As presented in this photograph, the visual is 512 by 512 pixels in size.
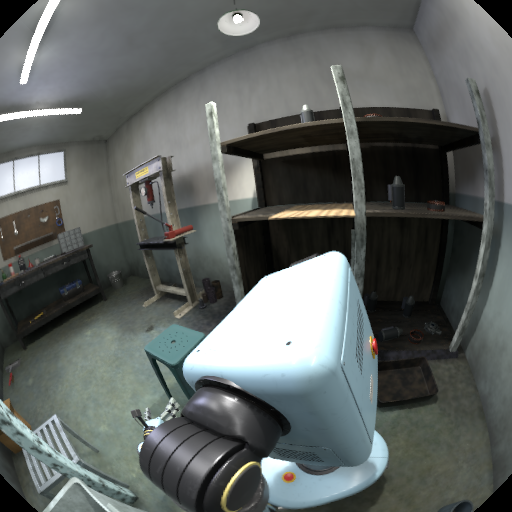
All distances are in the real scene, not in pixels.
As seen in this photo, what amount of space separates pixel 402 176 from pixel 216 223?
1856mm

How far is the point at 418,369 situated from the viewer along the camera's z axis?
0.86 metres

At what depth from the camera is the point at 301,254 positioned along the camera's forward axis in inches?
72.30

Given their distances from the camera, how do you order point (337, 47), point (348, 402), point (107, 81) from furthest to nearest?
point (107, 81) → point (337, 47) → point (348, 402)

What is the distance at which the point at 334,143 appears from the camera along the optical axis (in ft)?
4.27

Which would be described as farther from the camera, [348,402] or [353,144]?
[353,144]

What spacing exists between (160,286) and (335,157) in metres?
2.41

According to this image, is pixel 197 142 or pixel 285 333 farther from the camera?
pixel 197 142

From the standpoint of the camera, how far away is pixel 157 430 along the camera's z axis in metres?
0.13

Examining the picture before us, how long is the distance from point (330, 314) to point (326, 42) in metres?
2.20

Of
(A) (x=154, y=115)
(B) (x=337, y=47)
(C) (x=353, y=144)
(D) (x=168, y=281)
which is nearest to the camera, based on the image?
(C) (x=353, y=144)

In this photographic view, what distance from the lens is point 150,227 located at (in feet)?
8.79

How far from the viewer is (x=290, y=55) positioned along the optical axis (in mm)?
1186

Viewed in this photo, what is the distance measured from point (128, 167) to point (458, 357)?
4365mm

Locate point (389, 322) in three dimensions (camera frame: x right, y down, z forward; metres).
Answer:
(1.076, 0.536, 1.326)

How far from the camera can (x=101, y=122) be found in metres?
1.94

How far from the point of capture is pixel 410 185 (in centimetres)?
121.7

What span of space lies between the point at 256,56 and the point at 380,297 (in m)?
2.63

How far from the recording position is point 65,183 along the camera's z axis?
2073 mm

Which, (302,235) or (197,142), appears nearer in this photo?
(302,235)

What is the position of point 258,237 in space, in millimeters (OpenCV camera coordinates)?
(22, -165, 1804)

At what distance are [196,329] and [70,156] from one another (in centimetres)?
343.8

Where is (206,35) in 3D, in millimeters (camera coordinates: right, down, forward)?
(-441, -1962, 984)
